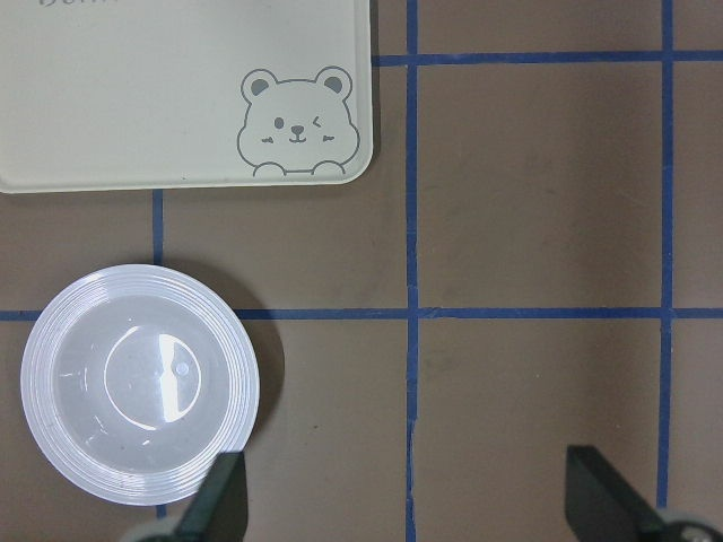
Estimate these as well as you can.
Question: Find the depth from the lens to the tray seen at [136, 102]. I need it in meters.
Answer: 0.501 meters

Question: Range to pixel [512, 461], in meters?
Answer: 0.499 meters

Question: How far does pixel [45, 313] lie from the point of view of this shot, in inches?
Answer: 18.8 inches

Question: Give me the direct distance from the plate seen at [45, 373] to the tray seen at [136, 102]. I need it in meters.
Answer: 0.267 meters

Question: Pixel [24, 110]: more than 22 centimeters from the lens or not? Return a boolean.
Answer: true

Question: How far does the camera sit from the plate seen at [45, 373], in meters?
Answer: 0.483 meters

